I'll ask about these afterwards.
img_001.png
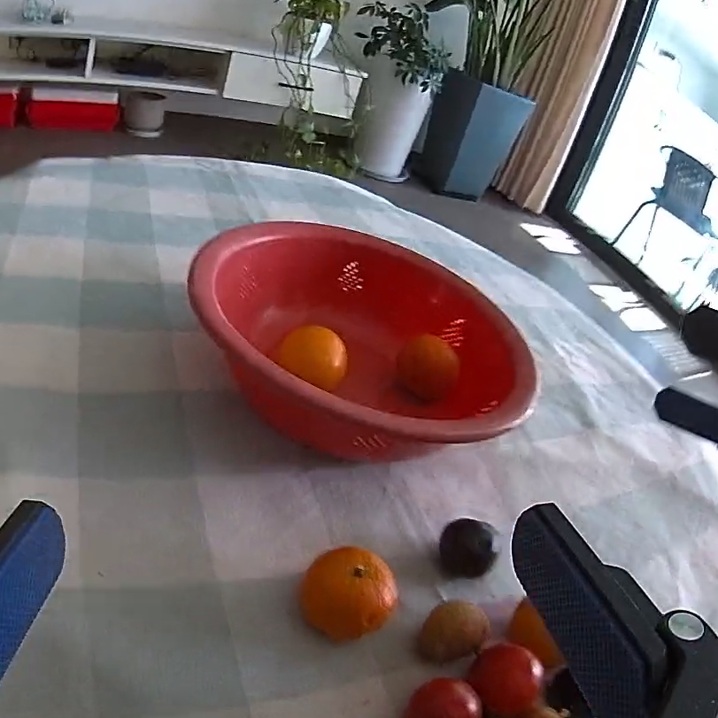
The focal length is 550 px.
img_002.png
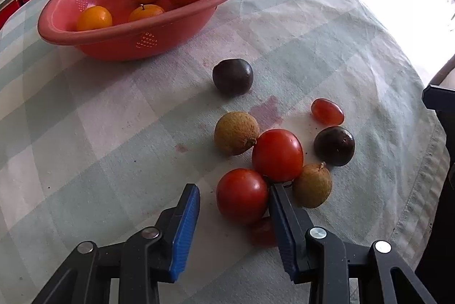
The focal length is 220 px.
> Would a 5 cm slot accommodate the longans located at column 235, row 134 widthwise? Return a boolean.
True
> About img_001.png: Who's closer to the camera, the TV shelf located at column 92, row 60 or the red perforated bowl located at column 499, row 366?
I'd say the red perforated bowl.
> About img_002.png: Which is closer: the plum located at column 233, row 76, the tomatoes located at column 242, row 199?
Going with the tomatoes.
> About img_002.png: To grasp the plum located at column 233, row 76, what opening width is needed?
Around 3.0 cm across.
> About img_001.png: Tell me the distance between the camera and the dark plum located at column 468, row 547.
Roughly 23.8 cm from the viewpoint.
